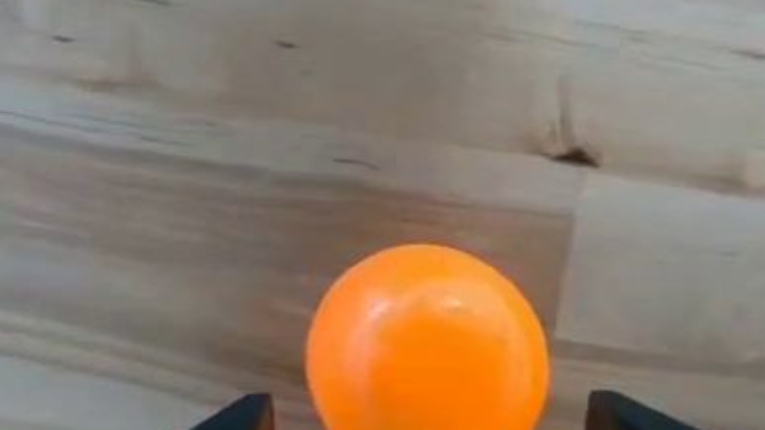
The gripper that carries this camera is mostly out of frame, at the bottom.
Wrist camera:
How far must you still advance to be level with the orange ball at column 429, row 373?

~1.8 cm

